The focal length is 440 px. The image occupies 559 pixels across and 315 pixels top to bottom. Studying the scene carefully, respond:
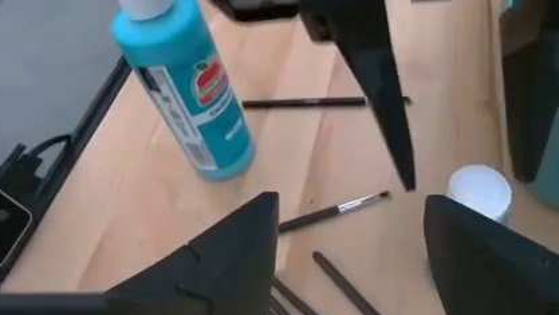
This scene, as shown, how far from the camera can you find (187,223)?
321 mm

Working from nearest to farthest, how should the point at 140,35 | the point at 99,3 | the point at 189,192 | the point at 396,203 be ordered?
the point at 140,35 → the point at 396,203 → the point at 189,192 → the point at 99,3

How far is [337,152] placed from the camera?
12.99 inches

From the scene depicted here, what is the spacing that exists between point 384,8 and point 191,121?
0.165 meters

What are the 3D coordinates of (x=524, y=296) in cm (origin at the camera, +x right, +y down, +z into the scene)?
(3.7, 2.1, 6.3)

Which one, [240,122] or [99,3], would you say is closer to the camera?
[240,122]

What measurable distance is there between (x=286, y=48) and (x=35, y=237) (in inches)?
10.06

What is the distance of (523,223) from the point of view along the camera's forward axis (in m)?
0.269

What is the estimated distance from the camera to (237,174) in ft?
1.100

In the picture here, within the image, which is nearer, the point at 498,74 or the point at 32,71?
the point at 498,74

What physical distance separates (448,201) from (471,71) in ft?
0.959

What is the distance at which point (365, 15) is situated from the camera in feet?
0.474

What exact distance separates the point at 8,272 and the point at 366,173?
262mm

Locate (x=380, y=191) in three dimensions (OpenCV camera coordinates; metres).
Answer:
(0.072, 0.024, 0.304)

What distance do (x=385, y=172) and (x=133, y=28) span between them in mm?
190

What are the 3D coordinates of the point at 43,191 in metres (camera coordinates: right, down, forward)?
(-0.183, 0.026, 0.359)

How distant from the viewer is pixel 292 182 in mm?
322

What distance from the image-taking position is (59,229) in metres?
0.340

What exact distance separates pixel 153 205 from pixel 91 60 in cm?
166.1

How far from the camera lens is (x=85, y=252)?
12.74 inches

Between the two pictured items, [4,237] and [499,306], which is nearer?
[499,306]

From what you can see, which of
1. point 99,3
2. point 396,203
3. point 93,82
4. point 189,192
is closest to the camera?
point 396,203

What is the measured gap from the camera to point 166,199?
13.24 inches
